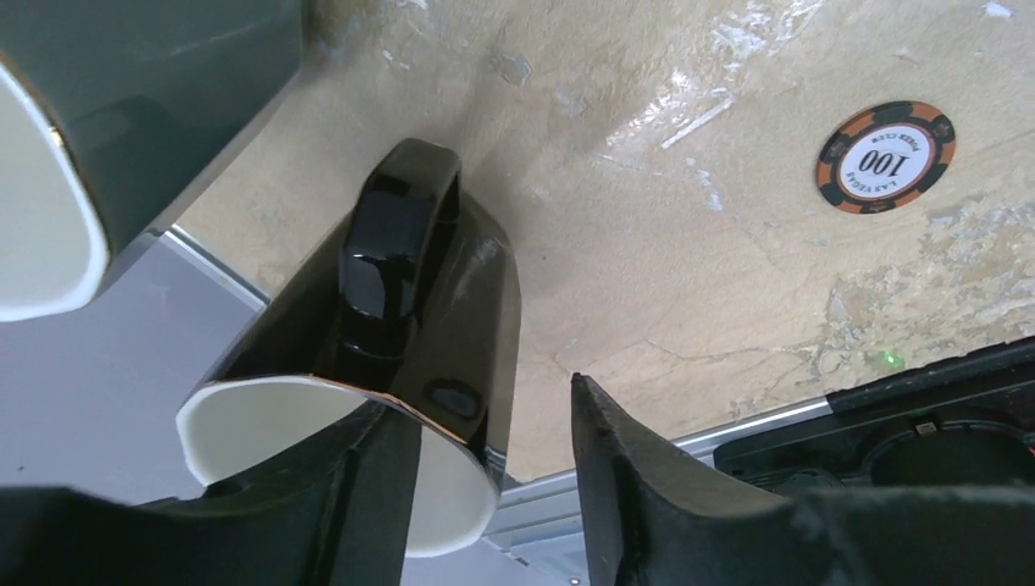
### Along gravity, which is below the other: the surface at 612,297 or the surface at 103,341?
The surface at 612,297.

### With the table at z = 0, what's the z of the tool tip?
8.3 cm.

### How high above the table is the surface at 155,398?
4.2 cm.

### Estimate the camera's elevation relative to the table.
17.4 cm.

